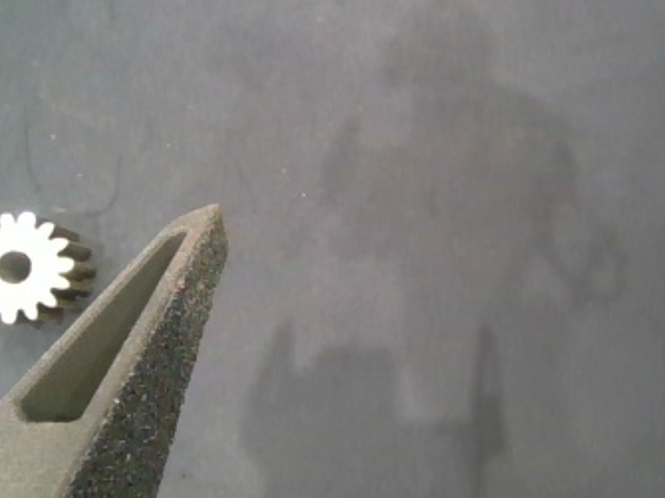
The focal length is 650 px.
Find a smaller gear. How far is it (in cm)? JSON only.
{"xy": [28, 274], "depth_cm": 30.9}
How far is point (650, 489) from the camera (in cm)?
34.2
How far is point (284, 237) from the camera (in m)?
0.337
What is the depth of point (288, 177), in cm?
34.0
